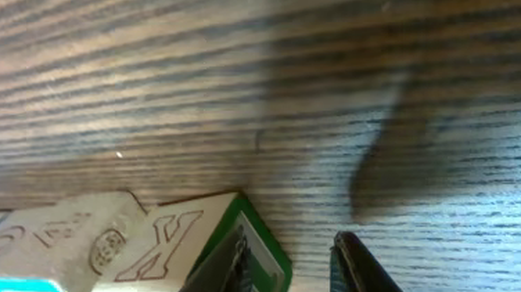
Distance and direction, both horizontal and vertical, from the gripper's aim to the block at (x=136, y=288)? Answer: 1.3 in left, 0.2 in down
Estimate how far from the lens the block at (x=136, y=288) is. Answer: 3.7 in
